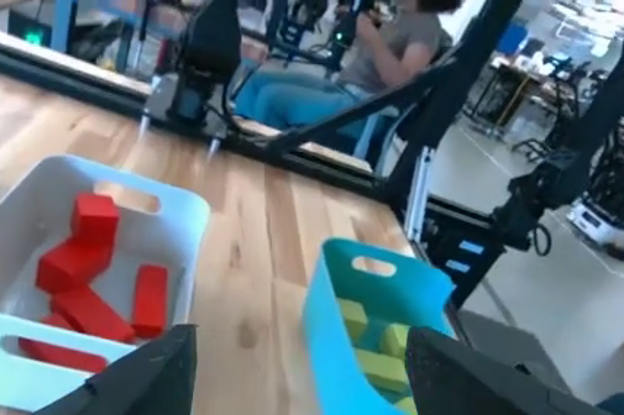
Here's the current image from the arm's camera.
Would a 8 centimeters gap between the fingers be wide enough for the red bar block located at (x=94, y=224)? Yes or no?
Yes.
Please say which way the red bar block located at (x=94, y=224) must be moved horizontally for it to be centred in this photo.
Right.
